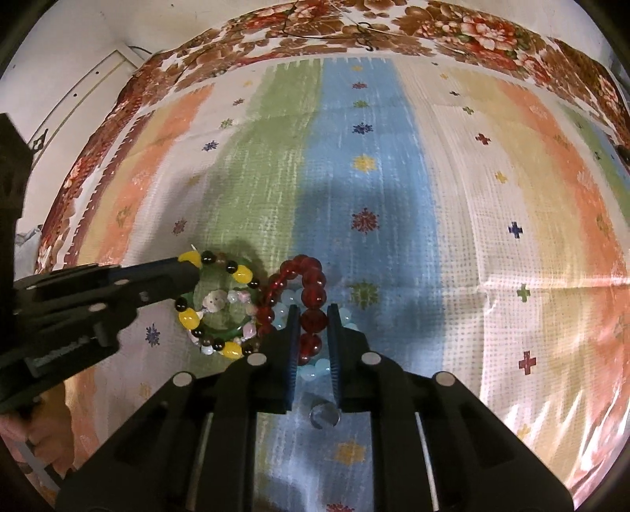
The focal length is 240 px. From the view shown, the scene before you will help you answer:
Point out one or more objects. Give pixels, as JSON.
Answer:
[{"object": "green bangle", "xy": [221, 333]}, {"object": "red bead bracelet", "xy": [311, 303]}, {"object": "small silver ring", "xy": [324, 416]}, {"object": "pale blue bead bracelet", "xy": [347, 315]}]

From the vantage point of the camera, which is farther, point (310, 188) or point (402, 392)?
point (310, 188)

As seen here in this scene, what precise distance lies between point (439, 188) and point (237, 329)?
0.679ft

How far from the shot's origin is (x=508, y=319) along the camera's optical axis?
5.44 inches

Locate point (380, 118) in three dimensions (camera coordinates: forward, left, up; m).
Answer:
(0.240, -0.076, 0.158)

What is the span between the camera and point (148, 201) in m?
0.26

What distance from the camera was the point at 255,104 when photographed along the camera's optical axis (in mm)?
301

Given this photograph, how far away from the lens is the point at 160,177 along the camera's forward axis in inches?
10.82

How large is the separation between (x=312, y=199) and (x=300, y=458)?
212 millimetres

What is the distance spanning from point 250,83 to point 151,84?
50.9cm

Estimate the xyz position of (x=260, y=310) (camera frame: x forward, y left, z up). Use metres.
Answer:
(0.172, 0.040, -0.041)

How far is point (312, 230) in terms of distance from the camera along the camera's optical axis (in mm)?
197

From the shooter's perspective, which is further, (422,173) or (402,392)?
(422,173)

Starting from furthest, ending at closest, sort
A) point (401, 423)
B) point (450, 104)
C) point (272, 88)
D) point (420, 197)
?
point (272, 88), point (450, 104), point (420, 197), point (401, 423)

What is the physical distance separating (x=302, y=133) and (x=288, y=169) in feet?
0.19

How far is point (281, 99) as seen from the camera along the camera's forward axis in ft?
0.96

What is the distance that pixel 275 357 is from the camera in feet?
0.27

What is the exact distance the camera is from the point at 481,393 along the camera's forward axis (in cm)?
12.1
